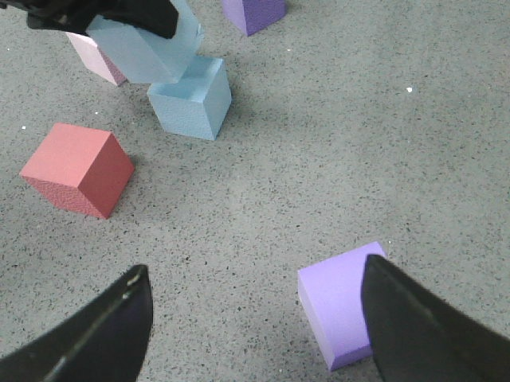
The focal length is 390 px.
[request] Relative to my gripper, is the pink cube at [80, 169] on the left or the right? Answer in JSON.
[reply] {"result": "left"}
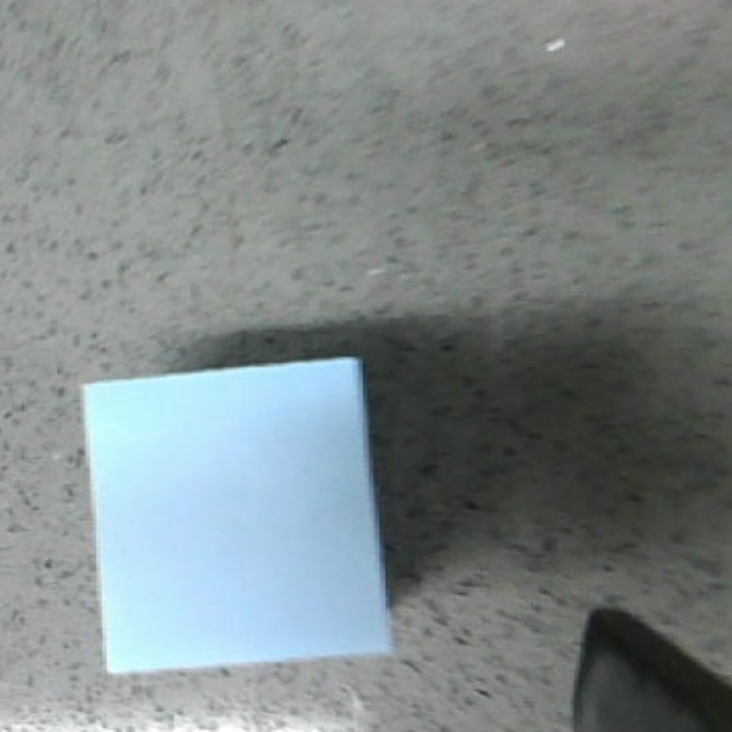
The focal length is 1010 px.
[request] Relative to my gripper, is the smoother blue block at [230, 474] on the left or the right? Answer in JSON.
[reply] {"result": "left"}
